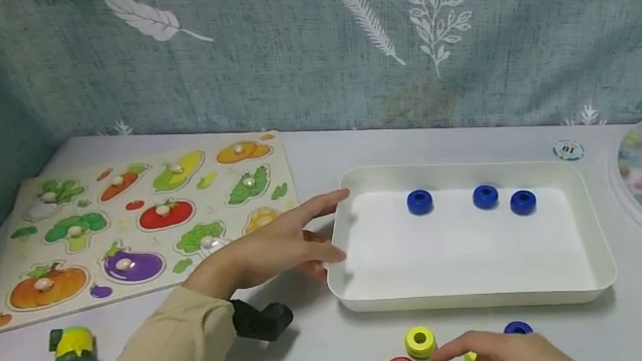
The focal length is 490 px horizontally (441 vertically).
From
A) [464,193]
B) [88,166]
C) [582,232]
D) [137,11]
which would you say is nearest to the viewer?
[582,232]

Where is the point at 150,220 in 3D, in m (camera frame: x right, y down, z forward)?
(-0.181, 0.049, 0.593)

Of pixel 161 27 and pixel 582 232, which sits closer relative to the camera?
pixel 582 232

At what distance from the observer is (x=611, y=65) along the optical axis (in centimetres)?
56.7

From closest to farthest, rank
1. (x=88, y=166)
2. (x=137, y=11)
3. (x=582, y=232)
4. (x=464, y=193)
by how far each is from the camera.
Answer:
1. (x=582, y=232)
2. (x=464, y=193)
3. (x=137, y=11)
4. (x=88, y=166)

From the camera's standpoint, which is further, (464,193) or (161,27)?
(161,27)

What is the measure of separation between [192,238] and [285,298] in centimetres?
13.7

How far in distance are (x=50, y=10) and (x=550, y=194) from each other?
0.59m

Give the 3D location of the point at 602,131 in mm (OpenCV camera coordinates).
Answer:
(369, -74, 583)

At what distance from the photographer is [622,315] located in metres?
0.41

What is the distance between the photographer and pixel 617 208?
1.595 feet

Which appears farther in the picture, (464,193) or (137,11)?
(137,11)

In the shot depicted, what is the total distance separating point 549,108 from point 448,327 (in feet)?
1.21

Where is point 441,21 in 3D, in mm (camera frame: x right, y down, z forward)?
(139, -206, 557)

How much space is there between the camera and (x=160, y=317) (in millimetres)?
373

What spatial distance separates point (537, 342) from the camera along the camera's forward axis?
0.30 metres

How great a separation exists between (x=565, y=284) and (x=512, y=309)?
6.1 centimetres

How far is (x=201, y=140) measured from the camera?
2.286ft

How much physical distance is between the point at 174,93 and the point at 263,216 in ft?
0.77

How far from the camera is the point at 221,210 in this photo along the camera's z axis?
0.59 metres

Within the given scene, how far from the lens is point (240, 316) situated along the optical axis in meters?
0.41

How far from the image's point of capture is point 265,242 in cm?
43.3

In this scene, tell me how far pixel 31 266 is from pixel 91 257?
0.189 feet
